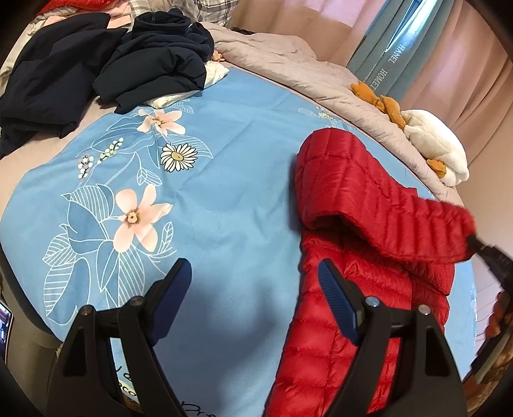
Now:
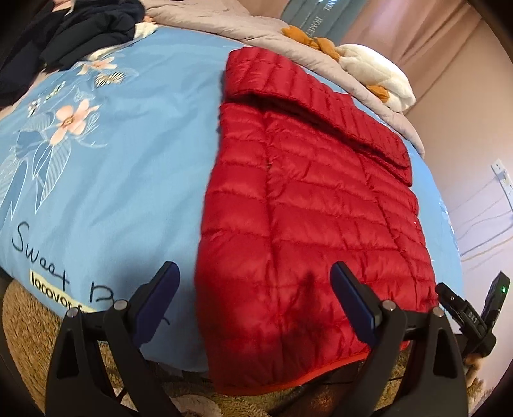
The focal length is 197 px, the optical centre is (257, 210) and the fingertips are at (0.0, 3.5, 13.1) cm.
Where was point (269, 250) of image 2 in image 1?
[323, 396]
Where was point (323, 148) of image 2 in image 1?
[386, 287]
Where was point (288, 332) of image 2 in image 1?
out of view
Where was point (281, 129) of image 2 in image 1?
[357, 271]
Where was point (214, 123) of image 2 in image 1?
[296, 257]
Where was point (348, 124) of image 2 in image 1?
[410, 242]
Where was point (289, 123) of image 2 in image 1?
[363, 261]
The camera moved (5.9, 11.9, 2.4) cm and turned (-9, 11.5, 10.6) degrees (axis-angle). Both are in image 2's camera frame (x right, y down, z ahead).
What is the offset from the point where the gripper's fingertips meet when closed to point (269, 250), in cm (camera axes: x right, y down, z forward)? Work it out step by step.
Same point in image 1: (323, 396)
Lens distortion: too large to triangulate
Depth ~ 13.6 cm
Right of the camera = (x - centre x) * depth / focal length = (269 - 257) * 13.6 / 197 = 0.8 cm
Down from the camera = (y - centre y) * depth / focal length = (250 - 210) * 13.6 / 197 = 2.8 cm
Offset = (right, down, depth) - fingertips = (0.8, 2.8, 13.6) - (0.0, 3.5, 13.1) = (0.8, -0.7, 0.5) cm
Between the fingers? maybe
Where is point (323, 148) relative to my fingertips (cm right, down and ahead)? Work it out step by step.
Same point in image 1: (386, 287)
Lens distortion: too large to triangulate
Depth ~ 23.2 cm
Right of the camera ~ 8.5 cm
Down from the camera ~ -7.8 cm
Offset = (right, down, depth) - fingertips = (8.5, -7.8, 23.2) - (0.0, 3.5, 13.1) = (8.5, -11.3, 10.1) cm
Between the fingers? no
